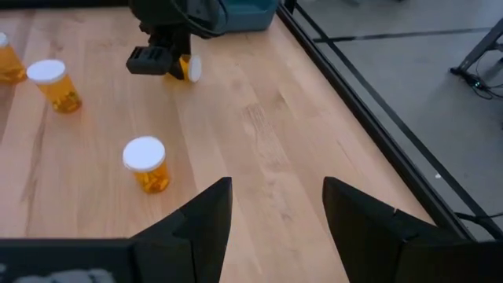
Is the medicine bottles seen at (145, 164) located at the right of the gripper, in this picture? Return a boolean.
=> False
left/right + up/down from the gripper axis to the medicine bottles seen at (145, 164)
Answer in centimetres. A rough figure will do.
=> 13 centimetres left; 6 centimetres down.
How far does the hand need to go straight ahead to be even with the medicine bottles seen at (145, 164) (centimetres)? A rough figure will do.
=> Approximately 15 centimetres.
